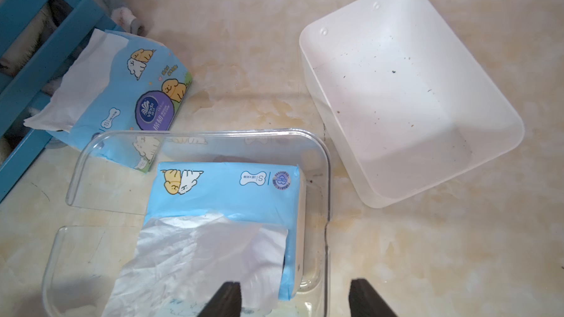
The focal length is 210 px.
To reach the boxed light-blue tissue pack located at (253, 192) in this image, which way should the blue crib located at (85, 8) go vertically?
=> Down.
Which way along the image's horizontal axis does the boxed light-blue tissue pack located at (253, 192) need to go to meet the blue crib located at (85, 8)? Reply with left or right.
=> Left.
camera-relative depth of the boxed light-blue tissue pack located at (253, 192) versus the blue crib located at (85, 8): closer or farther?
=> Closer.
